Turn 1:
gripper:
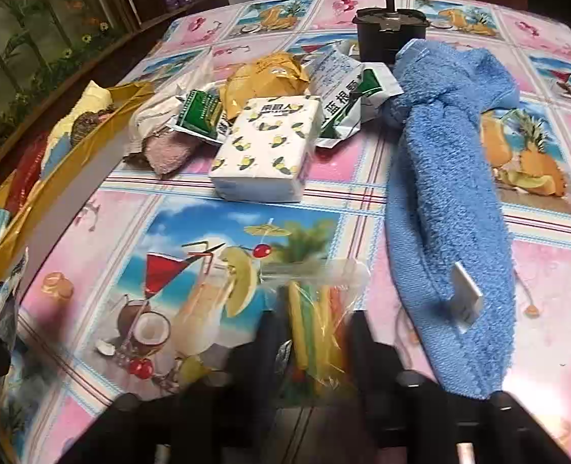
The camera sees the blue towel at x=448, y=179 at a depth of 4.9 inches.
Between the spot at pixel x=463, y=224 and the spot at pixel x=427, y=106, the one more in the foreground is the spot at pixel x=463, y=224.
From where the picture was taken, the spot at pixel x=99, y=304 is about 6.6 inches away.
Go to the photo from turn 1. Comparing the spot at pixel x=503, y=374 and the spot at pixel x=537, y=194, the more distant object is the spot at pixel x=537, y=194.
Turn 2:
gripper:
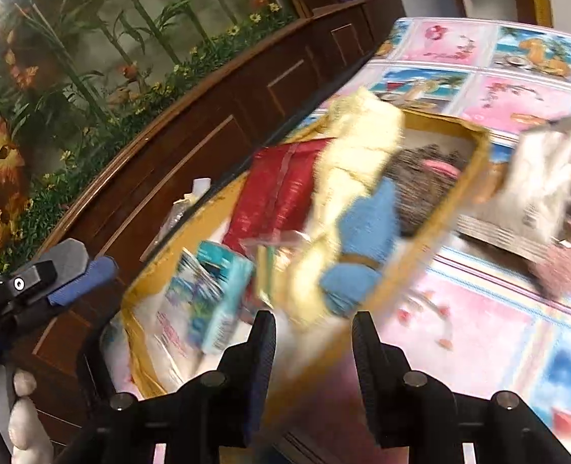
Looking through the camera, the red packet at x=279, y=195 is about 9.6 inches away.
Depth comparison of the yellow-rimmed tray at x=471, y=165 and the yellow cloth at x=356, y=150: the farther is the yellow cloth.
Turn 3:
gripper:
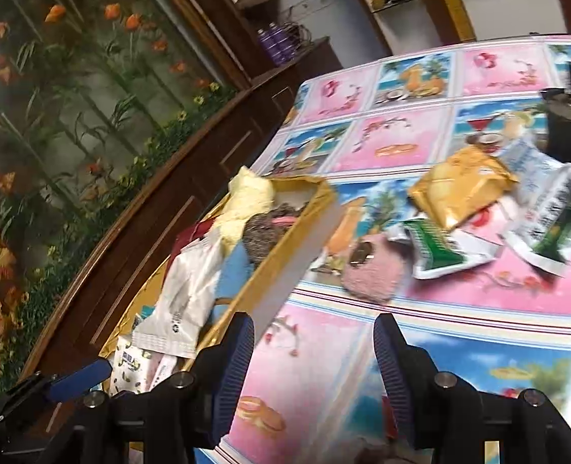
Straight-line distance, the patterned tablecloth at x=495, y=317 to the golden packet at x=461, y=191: 3.8 inches.
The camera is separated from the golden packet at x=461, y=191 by 8.0 inches.
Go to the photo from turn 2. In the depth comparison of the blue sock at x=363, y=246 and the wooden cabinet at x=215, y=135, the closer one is the blue sock.
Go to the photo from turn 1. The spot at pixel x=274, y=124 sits 7.1 inches from the camera.
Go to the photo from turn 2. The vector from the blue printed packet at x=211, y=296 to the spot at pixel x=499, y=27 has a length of 21.2 inches.
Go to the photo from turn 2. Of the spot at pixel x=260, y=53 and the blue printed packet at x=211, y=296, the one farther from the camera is the spot at pixel x=260, y=53.
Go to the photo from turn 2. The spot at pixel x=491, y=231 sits 6.5 inches from the camera.
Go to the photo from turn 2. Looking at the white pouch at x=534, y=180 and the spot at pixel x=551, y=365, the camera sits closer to the spot at pixel x=551, y=365.
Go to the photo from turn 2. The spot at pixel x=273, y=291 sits 7.5 inches from the camera.
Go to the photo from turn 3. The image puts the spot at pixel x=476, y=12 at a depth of 37.7 inches.
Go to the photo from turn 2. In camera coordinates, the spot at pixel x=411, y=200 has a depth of 7.3 inches.
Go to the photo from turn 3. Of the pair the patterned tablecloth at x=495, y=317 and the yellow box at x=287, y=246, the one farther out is the yellow box.
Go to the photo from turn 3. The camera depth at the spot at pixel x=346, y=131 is 17.0 inches.
